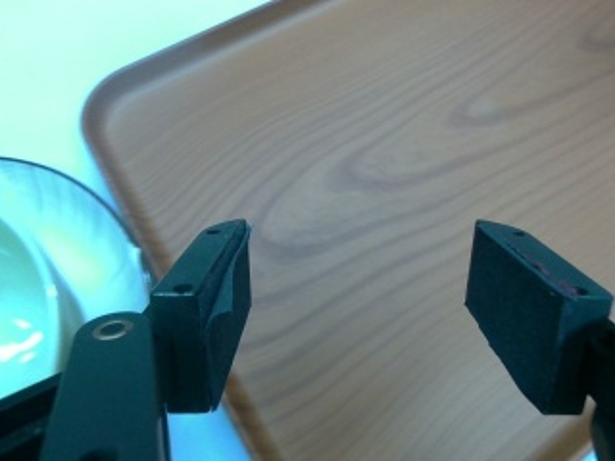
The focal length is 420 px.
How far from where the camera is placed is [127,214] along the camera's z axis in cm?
19.2

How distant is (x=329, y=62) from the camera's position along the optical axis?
0.238 metres

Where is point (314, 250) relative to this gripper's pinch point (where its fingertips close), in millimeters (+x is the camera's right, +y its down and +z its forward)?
(-10, 2, 78)

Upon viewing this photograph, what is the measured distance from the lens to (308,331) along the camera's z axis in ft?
0.578

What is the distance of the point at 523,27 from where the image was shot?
0.246 meters

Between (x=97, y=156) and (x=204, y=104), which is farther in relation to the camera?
(x=204, y=104)

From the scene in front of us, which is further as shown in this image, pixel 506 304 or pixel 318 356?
pixel 318 356

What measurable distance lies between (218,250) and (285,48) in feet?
0.626

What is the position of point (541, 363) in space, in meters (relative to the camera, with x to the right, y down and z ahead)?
(0.043, 0.024, 0.075)

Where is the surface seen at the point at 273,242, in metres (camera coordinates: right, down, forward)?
(-0.015, 0.006, 0.193)

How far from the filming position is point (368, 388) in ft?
0.545

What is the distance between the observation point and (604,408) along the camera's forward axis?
0.212ft

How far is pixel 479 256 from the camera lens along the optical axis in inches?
3.75

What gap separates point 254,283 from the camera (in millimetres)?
185

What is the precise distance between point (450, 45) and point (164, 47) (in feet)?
0.549

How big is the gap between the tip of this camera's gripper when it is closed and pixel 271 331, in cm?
7.8

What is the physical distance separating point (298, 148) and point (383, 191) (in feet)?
0.159

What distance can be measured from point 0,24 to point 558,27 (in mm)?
334

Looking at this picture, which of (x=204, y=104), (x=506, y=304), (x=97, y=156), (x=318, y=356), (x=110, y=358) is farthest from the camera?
(x=204, y=104)

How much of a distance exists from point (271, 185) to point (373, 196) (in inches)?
1.97

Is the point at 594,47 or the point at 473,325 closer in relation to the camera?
the point at 473,325

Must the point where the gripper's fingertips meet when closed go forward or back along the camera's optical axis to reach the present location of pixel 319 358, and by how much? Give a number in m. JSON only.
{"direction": "forward", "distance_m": 0.058}

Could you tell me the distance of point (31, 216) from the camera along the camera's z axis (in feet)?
0.625

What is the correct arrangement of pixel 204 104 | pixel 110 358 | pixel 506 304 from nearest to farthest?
pixel 110 358
pixel 506 304
pixel 204 104

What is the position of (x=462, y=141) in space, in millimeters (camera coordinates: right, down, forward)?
(80, -46, 214)

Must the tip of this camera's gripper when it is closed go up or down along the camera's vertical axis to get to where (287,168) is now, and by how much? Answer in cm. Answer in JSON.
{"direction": "up", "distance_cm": 3.9}

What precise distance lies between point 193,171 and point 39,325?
94mm
